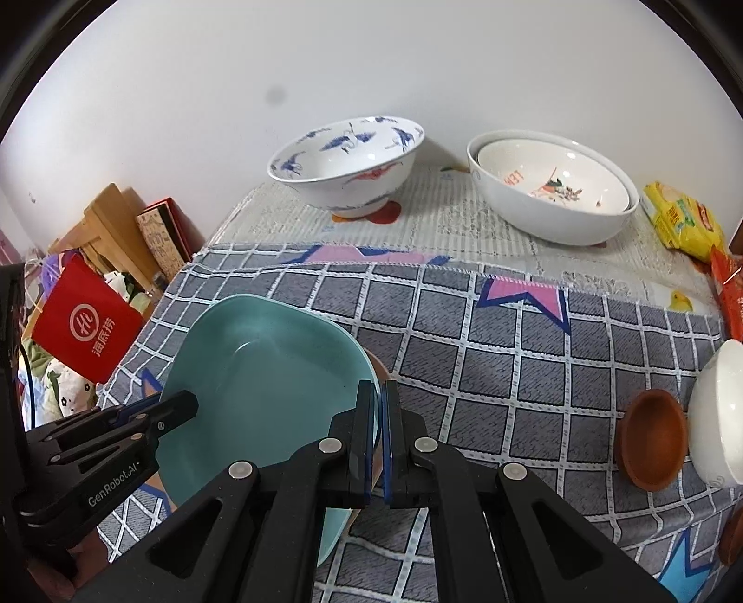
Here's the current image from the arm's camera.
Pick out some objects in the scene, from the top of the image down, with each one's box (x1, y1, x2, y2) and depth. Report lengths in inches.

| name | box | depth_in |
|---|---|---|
| white bowl | [267, 116, 424, 218] | 13.8 |
| white bowl | [467, 130, 639, 245] | 10.8 |

